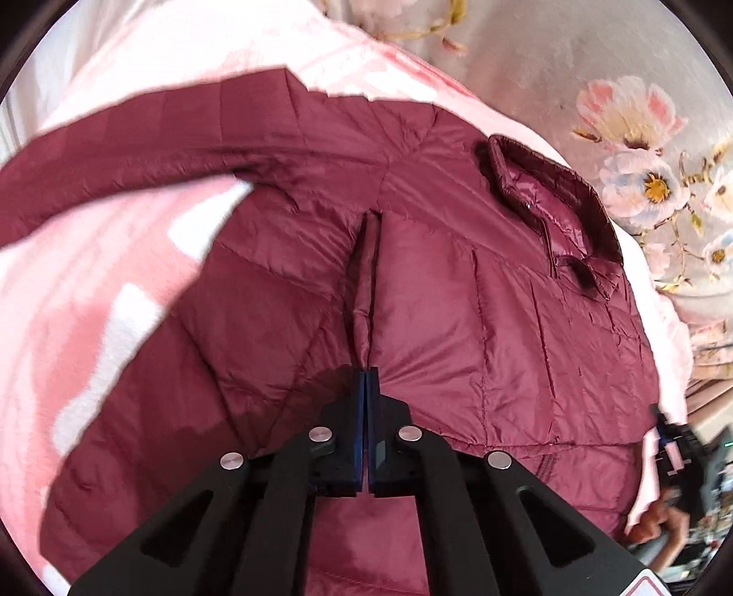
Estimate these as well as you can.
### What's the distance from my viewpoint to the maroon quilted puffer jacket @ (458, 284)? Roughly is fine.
16 centimeters.

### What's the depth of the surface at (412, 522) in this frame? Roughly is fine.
10 centimeters.

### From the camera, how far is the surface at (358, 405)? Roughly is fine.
9 centimeters.

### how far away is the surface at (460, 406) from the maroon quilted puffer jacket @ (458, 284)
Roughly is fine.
7 centimeters.

